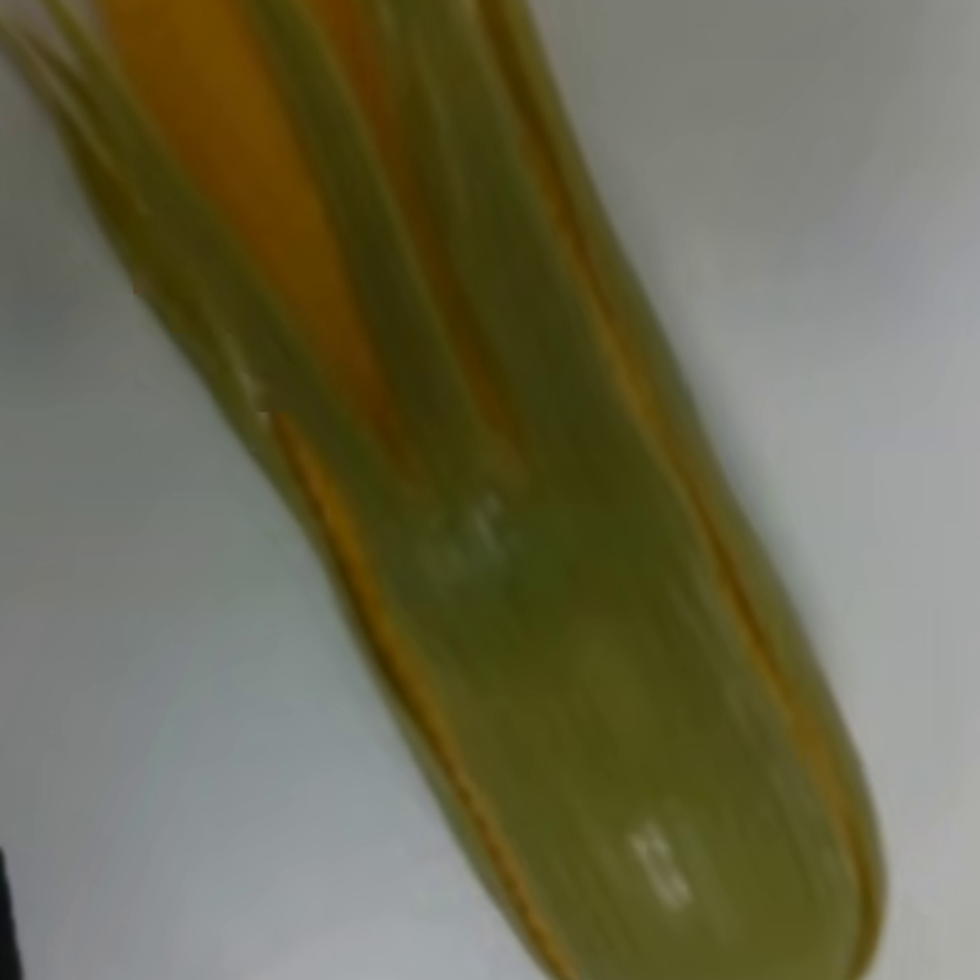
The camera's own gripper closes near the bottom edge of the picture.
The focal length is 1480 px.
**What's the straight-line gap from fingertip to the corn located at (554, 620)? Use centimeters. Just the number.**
4.7

